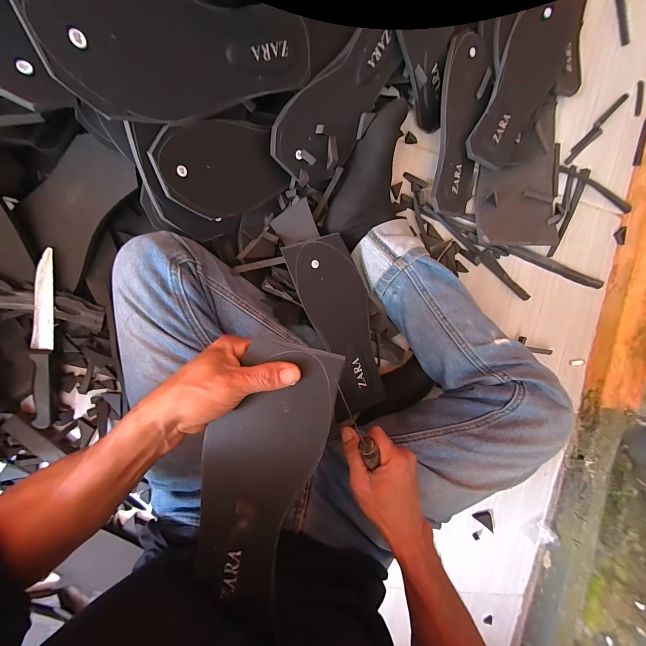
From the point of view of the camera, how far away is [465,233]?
50.2cm

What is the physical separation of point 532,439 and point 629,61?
0.718m

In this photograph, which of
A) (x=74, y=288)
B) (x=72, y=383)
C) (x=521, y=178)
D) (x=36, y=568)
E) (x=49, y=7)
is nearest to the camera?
(x=49, y=7)

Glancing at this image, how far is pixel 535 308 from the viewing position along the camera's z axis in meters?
0.539

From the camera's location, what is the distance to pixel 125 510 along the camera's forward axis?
461 mm

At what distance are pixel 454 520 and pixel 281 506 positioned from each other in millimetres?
497

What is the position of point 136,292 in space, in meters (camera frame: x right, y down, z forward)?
(-0.203, -0.033, 0.309)

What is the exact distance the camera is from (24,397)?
42.9 centimetres

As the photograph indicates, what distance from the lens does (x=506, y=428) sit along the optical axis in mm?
353

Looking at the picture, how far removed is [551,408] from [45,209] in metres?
0.666

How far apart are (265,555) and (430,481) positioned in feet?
0.712

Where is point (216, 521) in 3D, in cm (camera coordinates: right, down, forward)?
(-9.5, 17.6, 25.2)

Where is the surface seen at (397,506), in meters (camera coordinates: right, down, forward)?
(0.076, 0.185, 0.288)

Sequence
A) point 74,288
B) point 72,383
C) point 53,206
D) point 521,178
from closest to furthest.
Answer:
1. point 53,206
2. point 74,288
3. point 72,383
4. point 521,178

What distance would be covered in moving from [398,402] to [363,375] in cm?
9.4

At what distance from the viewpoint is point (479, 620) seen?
1.903 feet

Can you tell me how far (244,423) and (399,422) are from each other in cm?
24.6

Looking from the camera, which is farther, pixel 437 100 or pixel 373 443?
pixel 437 100

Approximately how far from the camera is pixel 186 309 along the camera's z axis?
0.324m

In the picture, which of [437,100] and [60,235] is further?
[437,100]

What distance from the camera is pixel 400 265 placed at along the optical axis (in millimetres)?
410

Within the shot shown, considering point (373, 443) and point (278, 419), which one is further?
point (373, 443)

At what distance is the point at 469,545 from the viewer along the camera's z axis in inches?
22.03
